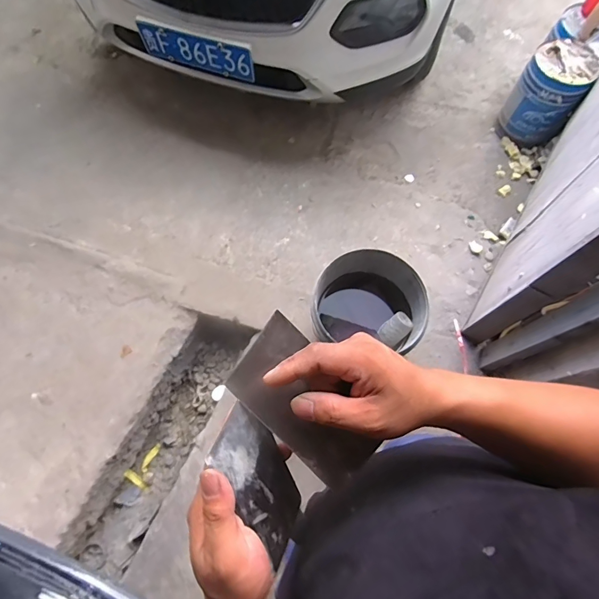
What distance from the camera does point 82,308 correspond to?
1430 mm

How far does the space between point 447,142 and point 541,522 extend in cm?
199.5

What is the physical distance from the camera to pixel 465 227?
5.702ft

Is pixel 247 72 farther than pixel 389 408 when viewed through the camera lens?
Yes

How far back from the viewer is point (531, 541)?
22.5cm

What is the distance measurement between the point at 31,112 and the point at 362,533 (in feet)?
7.550

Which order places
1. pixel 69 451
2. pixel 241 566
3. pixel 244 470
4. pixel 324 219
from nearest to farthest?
pixel 241 566 < pixel 244 470 < pixel 69 451 < pixel 324 219

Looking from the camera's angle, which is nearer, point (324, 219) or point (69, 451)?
point (69, 451)

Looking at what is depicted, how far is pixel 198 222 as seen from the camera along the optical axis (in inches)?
62.48

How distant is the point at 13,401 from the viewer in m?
1.338

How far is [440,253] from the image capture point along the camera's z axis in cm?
162.0

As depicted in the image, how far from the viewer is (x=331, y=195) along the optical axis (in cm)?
173.6

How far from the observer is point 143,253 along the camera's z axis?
4.970ft

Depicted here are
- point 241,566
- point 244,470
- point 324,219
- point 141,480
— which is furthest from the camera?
point 324,219

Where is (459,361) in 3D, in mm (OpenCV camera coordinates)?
(561, 217, 1397)

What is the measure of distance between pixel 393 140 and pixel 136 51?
3.888 feet

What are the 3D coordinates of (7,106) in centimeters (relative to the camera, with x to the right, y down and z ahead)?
(-138.4, -91.6, 188.4)

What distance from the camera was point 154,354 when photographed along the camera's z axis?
1.389 metres

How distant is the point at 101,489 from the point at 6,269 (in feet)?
2.875

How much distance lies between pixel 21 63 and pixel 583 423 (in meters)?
2.775

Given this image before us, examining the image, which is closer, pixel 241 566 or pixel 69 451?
pixel 241 566

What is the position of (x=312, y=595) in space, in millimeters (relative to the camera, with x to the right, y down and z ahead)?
(10, 234, 314)

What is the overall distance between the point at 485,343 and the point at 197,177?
1342mm
